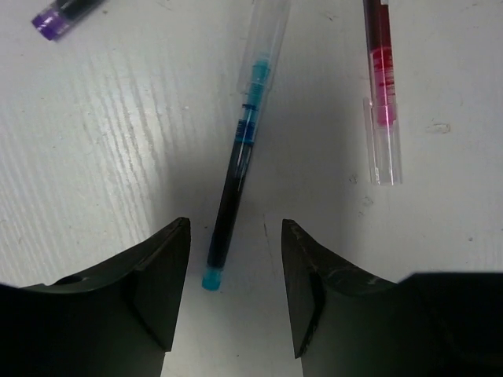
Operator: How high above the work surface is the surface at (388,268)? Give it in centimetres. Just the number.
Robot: 0.0
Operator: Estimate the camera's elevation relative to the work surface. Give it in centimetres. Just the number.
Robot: 15.0
